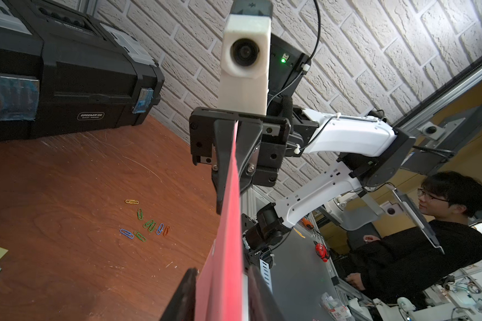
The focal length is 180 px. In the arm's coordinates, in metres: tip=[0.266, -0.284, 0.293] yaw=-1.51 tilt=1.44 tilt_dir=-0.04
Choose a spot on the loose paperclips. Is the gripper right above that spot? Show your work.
Loose paperclips: at (148, 224)
Spot straight below the gripper: below the picture
Offset right in the picture ≈ 0.001 m
Offset up in the picture ≈ 0.206 m
Picture right, in the arm's axes = (cos(yaw), sin(yaw)) = (cos(-1.51), sin(-1.51)) = (0.061, -0.998)
Picture up, in the arm's axes = (-sin(yaw), cos(yaw)) = (0.998, 0.061)
Move = offset right * picture right + offset up * picture up = 0.001 * (0.061, -0.998) + 0.206 * (0.998, 0.061) = (0.206, 0.012) m
Goal = tip + move = (0.266, -0.284) + (0.206, 0.012) = (0.472, -0.272) m
Length of the move = sqrt(0.206^2 + 0.012^2) = 0.206 m
Lined up (within 0.02 m)? 0.206 >= 0.02, so no
